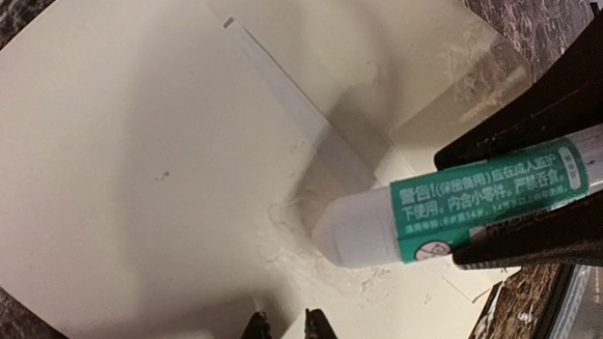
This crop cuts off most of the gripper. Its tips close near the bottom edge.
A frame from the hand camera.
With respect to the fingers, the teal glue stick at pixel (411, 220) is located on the right.
